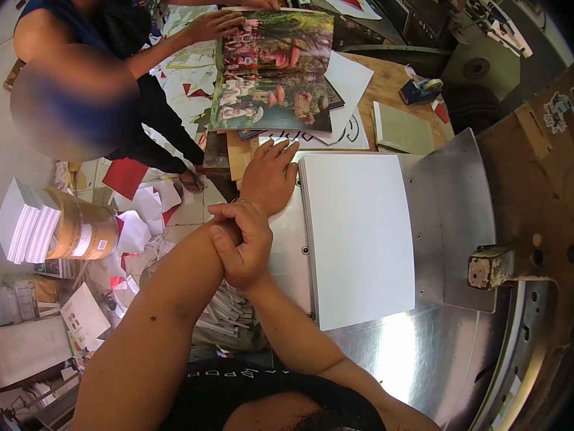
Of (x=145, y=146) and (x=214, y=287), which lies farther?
(x=145, y=146)

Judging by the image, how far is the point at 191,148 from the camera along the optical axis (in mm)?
989

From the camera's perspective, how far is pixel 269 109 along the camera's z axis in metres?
0.49

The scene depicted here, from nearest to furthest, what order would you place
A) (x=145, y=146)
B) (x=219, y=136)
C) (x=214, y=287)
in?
(x=214, y=287) → (x=219, y=136) → (x=145, y=146)

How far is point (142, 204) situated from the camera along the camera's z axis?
1090 millimetres

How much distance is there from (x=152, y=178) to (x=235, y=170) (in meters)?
0.91

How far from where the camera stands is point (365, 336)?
38.9 cm

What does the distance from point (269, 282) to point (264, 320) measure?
0.07 meters

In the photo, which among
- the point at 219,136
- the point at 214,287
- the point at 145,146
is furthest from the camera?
the point at 145,146

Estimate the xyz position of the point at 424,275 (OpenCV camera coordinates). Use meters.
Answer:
(0.317, 0.135, 0.427)

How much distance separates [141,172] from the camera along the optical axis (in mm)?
1132

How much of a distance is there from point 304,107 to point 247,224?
0.36 metres

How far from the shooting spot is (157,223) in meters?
1.08

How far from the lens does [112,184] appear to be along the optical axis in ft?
3.52

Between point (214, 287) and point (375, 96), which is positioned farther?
point (375, 96)

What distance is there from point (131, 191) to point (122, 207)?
0.359 ft

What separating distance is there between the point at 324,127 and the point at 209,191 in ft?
2.81

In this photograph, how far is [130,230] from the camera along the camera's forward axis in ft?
3.42

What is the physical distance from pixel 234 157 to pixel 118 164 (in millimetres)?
1121

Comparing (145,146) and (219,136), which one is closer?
(219,136)

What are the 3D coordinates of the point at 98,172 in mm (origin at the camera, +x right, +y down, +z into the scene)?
(-1219, -288, 1039)

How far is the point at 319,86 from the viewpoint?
1.687ft

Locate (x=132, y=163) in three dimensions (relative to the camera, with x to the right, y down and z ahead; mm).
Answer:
(-956, -329, 1120)
